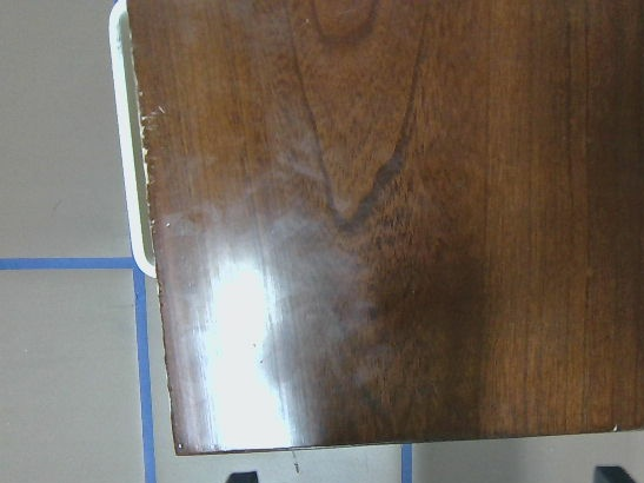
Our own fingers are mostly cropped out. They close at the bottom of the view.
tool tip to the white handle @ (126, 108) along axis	0.181 metres.
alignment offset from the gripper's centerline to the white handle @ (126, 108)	Left: 0.165 metres, then up: 0.143 metres.
